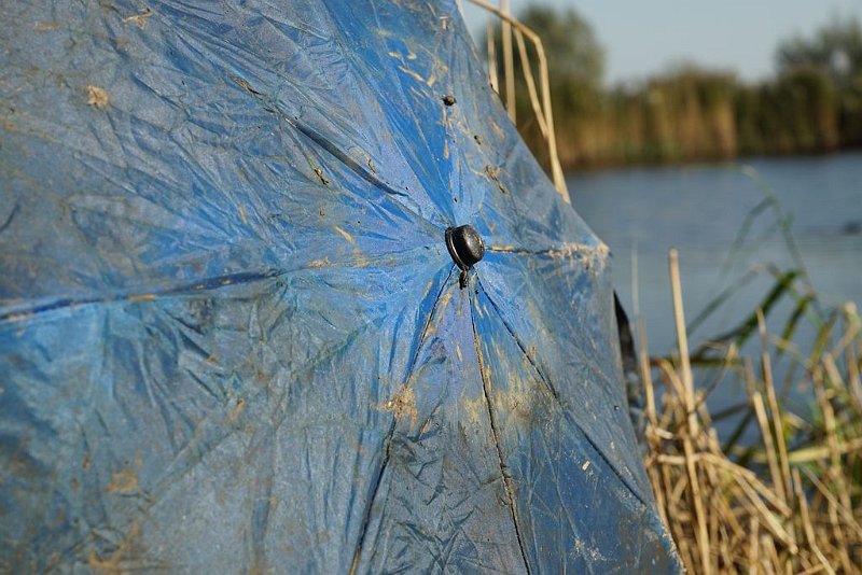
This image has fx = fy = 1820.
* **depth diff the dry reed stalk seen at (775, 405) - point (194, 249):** 139 cm
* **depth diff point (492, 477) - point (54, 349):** 36 cm
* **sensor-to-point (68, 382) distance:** 224 cm
